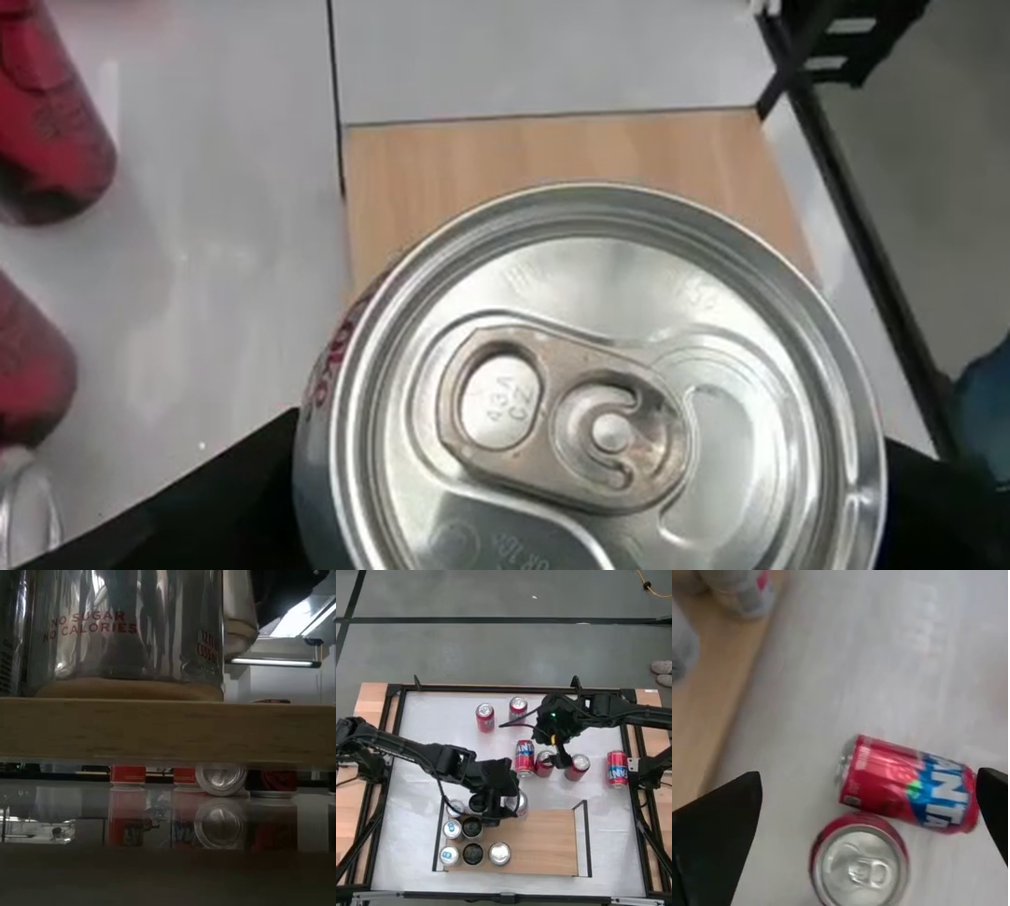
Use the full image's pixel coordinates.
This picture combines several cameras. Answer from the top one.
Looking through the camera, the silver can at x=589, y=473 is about 3.2 inches away.
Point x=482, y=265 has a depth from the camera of 3.5 inches.
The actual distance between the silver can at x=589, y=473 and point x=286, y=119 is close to 13.4 inches.
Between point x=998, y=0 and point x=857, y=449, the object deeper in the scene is point x=998, y=0.
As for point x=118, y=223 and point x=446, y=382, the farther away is point x=118, y=223.
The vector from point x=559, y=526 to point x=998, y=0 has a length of 82.9 inches.
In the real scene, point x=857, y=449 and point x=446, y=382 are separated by 1.8 inches, point to point.
